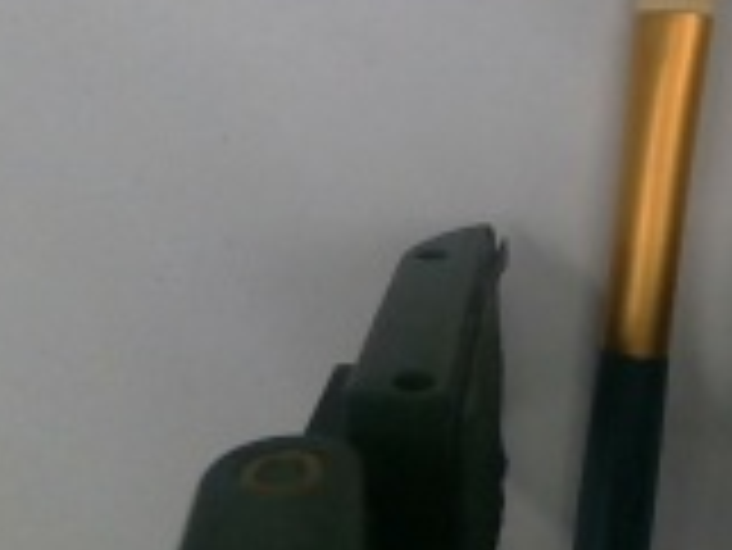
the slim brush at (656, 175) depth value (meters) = 0.102
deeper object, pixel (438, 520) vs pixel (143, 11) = pixel (143, 11)
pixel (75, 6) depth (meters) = 0.116
